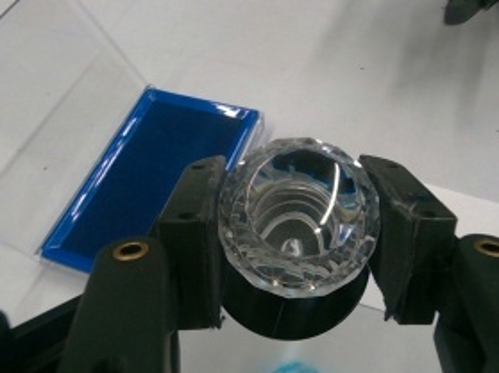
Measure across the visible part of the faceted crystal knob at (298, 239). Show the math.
Physical span: about 3.9 cm
Opposite edges: (298, 140), (298, 297)
Span in pixels = 297 - 140 = 157 px
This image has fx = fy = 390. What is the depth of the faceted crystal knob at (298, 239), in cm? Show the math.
Distance from the camera = focal length * physical span / span in pixels = 390 * 3.9 / 157 = 9.7 cm
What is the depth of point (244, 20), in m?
0.32
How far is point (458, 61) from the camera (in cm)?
28.4
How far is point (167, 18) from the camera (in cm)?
33.2
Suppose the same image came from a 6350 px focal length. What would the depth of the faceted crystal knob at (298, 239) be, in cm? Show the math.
Distance from the camera = focal length * physical span / span in pixels = 6350 * 3.9 / 157 = 157.7 cm
